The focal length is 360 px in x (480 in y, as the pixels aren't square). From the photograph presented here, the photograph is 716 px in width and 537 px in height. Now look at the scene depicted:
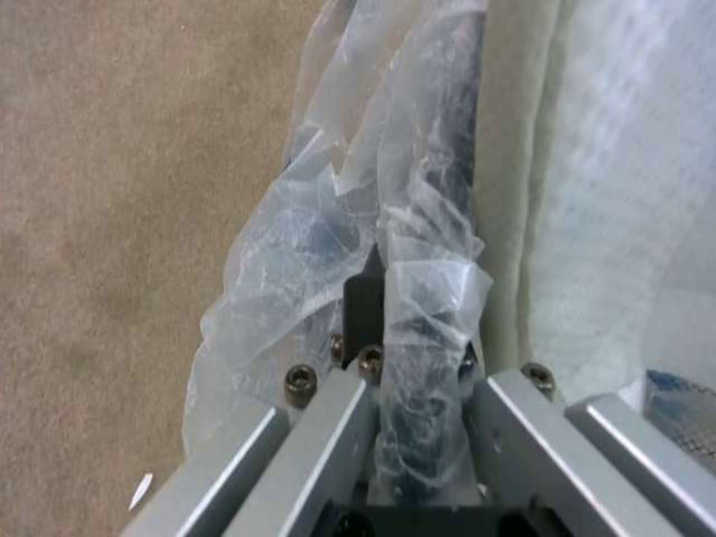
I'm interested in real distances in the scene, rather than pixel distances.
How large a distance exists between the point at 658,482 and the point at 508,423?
27 mm

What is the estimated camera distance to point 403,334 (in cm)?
9.6

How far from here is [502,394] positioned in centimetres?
8.4

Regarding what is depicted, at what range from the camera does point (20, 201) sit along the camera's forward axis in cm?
40.1

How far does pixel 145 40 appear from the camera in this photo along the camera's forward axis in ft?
1.552

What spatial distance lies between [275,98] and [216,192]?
0.128 m

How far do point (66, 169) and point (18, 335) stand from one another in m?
0.146

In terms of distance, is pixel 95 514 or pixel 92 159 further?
pixel 92 159

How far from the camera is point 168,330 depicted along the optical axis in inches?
15.30

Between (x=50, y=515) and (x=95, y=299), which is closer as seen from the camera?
(x=50, y=515)

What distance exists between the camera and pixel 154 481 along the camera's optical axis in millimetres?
354

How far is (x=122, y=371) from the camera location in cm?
37.2

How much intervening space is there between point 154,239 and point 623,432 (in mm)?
444

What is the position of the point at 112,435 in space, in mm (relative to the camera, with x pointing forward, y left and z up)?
(358, 244, -124)

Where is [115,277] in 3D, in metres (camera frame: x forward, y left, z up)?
(0.394, 0.265, -0.006)

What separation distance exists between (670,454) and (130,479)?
16.48 inches

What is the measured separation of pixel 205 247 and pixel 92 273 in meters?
0.119

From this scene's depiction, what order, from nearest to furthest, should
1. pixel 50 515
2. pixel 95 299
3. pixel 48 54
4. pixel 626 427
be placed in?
pixel 626 427 < pixel 50 515 < pixel 95 299 < pixel 48 54

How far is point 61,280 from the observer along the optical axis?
386 mm

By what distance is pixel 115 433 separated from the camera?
0.358 m

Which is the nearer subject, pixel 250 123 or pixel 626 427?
pixel 626 427

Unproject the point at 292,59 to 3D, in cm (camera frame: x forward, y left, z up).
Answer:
(50.3, 8.9, 22.1)

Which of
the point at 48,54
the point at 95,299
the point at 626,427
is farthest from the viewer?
the point at 48,54
